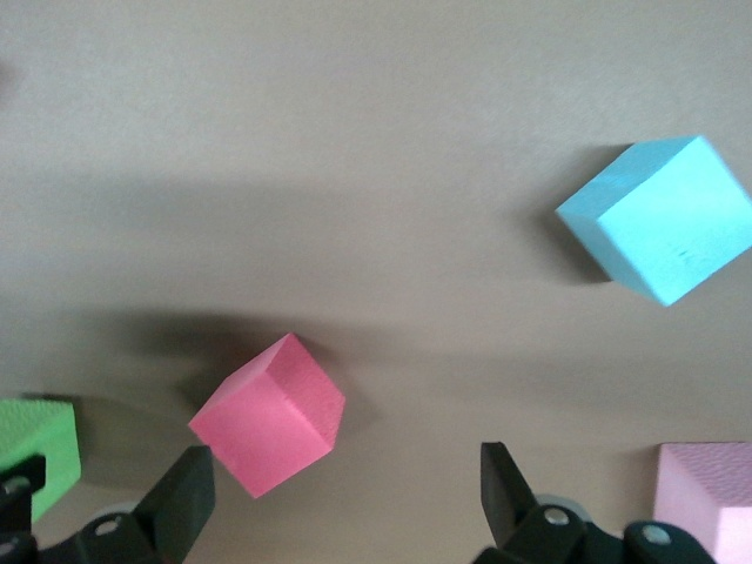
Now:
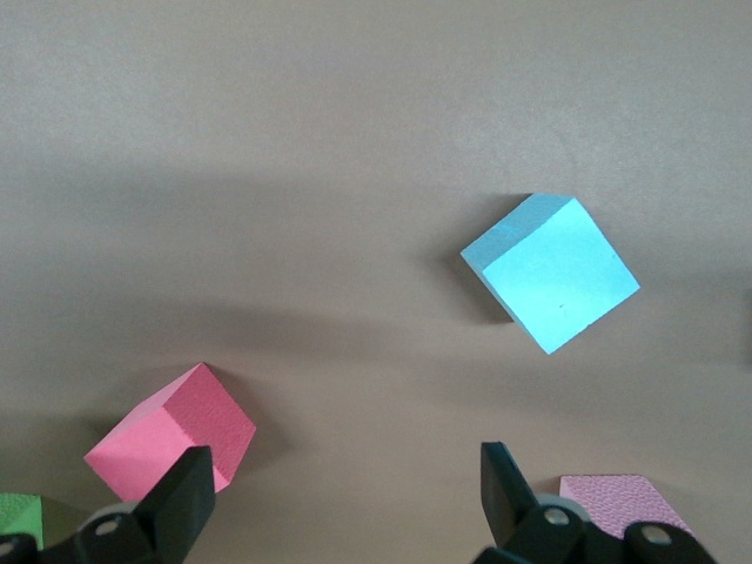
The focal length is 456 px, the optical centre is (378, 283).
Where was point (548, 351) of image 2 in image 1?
[666, 303]
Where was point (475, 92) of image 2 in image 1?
[572, 37]
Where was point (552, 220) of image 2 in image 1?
[673, 161]
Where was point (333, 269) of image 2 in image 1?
[423, 232]
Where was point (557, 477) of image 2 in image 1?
[657, 445]
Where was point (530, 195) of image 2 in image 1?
[633, 144]
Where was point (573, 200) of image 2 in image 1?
[698, 138]
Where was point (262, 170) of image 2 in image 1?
[351, 132]
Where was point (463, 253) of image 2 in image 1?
[561, 209]
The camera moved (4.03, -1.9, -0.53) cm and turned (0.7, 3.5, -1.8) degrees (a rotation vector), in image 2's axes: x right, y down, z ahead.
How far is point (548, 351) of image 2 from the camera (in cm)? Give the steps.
Match in image 1: (666, 303)
Lens distortion: small
With the camera's turn undone = (666, 303) rotated by (-0.7, -3.5, 1.8) degrees = (628, 316)
Disparity in x = 628 - 548 = 80 px
Pixels from centre = 628 - 378 = 250 px
Depth = (focal length × move right - pixels from centre × move ahead) / disparity = (456 × 4.03 - 250 × (-0.53)) / 80 = (1837.68 - (-132.5)) / 80 = 1970.18 / 80 = 24.6 cm
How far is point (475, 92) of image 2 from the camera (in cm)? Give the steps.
Match in image 1: (572, 37)
Lens distortion: small
With the camera's turn undone = (572, 37) rotated by (-0.7, -3.5, 1.8) degrees = (546, 55)
Disparity in x = 546 - 475 = 71 px
Pixels from centre = 546 - 378 = 168 px
Depth = (focal length × move right - pixels from centre × move ahead) / disparity = (456 × 4.03 - 168 × (-0.53)) / 71 = (1837.68 - (-89.04)) / 71 = 1926.72 / 71 = 27.1 cm
